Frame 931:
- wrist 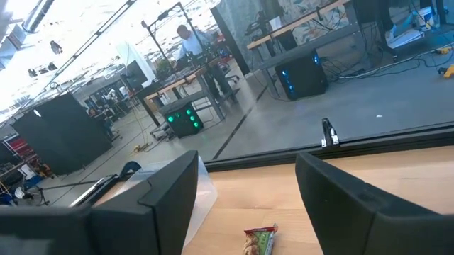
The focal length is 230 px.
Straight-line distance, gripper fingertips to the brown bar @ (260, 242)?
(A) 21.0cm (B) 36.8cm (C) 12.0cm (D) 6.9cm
A
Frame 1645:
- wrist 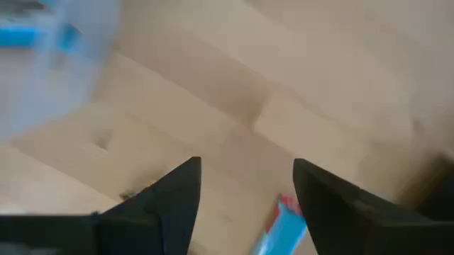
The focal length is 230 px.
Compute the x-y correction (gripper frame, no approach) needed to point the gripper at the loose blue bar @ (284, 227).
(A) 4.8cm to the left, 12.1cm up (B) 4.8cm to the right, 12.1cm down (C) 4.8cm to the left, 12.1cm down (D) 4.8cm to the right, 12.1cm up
B
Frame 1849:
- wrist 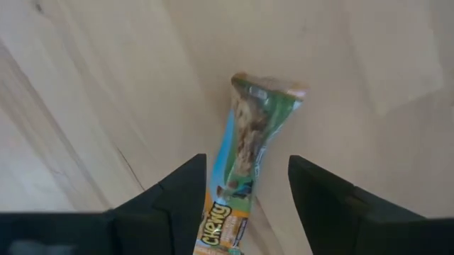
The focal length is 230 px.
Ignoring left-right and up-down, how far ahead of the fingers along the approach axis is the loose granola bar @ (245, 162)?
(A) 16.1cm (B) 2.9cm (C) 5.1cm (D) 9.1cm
B
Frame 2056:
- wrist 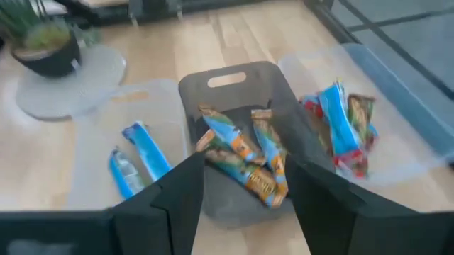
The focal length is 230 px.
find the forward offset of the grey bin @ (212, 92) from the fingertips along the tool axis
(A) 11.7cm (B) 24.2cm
B
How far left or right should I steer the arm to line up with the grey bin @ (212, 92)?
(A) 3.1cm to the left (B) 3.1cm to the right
A
